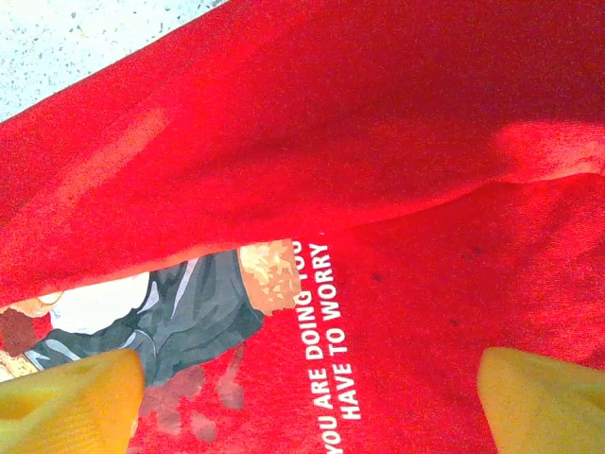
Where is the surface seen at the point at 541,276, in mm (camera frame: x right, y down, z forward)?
(92, 18, 142)

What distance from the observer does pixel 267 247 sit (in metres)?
0.187

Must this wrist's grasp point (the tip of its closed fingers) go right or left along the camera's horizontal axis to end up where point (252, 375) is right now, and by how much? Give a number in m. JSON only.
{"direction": "left", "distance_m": 0.028}

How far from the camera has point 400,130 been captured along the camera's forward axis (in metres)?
0.157

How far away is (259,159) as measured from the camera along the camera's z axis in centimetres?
18.0

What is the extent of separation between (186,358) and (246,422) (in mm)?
49

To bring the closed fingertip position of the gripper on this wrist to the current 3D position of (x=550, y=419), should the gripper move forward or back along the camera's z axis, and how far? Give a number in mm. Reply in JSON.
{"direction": "back", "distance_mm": 26}

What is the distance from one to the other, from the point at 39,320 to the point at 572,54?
0.336 m

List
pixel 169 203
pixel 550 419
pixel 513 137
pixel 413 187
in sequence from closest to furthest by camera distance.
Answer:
pixel 550 419, pixel 513 137, pixel 413 187, pixel 169 203

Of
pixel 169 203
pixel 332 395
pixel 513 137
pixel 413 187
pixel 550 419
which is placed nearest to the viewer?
pixel 550 419

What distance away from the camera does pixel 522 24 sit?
0.136m

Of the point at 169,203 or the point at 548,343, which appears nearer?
the point at 548,343

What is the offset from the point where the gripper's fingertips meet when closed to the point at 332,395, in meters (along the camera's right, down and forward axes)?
(0.012, 0.046, 0.086)

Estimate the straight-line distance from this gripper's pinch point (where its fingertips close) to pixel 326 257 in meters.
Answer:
0.086

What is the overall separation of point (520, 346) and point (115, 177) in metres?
0.220

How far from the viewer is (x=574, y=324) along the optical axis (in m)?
0.139

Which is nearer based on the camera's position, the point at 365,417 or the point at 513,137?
the point at 513,137

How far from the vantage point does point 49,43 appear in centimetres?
24.0

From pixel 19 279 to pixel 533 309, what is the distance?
30.9cm

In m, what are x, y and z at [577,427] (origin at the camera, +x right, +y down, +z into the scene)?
(0.046, 0.033, 0.061)

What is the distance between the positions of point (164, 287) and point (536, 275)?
0.187 m

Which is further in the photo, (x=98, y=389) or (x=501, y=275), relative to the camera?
(x=501, y=275)

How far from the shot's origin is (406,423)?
16.6 centimetres

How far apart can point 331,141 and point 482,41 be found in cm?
7.1

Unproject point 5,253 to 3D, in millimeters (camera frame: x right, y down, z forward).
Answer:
(-203, 15, 249)

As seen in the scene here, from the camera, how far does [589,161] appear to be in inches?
5.15

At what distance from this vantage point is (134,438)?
0.230m
